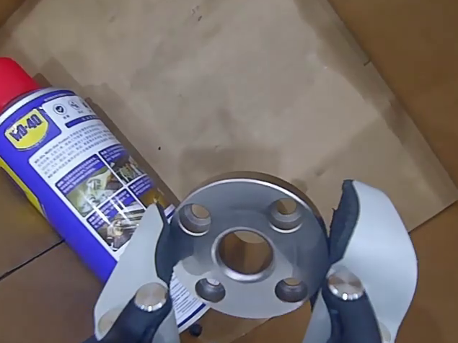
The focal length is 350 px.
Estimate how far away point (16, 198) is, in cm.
20.8
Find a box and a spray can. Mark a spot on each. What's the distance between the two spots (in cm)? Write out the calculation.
Box: at (302, 12), depth ≈ 21.0 cm
Spray can: at (46, 136), depth ≈ 18.4 cm
Difference across the image ≈ 16.7 cm
Depth difference = 21.0 - 18.4 = 2.6 cm
Straight-line distance = sqrt(difference across the image^2 + depth difference^2) = sqrt(16.7^2 + 2.6^2) = 16.9 cm
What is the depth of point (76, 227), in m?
0.191
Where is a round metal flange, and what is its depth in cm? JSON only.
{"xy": [261, 210], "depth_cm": 10.5}
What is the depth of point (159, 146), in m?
0.240
